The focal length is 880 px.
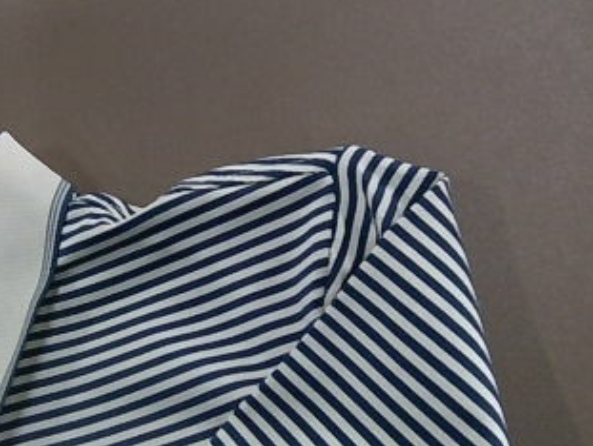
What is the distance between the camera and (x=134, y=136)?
35.9cm

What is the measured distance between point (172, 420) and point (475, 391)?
0.108 metres

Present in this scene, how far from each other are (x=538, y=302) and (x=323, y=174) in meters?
0.084

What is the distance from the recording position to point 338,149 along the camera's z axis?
1.022 feet

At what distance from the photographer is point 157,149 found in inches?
13.93

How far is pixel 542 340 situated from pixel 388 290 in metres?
0.051

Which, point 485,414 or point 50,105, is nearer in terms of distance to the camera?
point 485,414

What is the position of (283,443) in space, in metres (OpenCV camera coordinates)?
(-0.004, 0.072, 0.282)

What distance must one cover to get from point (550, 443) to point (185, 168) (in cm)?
16.9

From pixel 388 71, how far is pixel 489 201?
6.5 cm

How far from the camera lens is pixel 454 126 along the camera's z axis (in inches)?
12.51

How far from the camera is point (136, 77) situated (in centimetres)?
36.9

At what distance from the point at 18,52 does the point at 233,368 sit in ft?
0.606

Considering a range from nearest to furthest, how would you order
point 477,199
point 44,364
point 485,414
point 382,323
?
point 485,414, point 382,323, point 477,199, point 44,364

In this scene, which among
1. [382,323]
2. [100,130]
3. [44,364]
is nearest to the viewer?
[382,323]

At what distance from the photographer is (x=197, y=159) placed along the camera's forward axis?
1.138 feet

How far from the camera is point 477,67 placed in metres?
0.323

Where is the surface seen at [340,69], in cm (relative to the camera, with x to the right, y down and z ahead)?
(1.6, -5.8, 34.1)

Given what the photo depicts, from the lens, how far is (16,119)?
1.247ft

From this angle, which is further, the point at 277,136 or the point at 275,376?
the point at 277,136

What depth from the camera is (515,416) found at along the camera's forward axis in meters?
0.275

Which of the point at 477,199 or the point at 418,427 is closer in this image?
the point at 418,427

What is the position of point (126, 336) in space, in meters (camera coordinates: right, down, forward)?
(-0.063, 0.042, 0.321)
